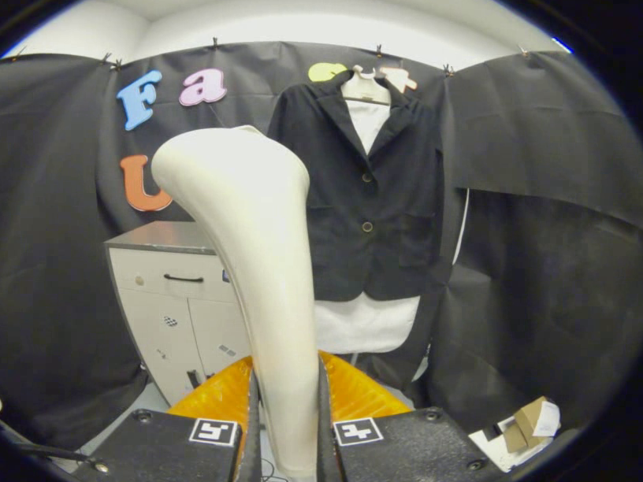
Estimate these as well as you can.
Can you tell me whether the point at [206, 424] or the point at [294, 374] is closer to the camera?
It's the point at [206, 424].

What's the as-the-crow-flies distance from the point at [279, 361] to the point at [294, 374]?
Somewhere around 10 mm.

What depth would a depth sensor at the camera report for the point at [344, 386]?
97 mm.

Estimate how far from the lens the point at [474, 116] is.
Looks like 656 mm.

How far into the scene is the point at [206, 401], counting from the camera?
It's roughly 74 mm from the lens.

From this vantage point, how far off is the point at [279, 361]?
Around 96 mm.

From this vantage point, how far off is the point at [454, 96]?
I'd say 713 mm.

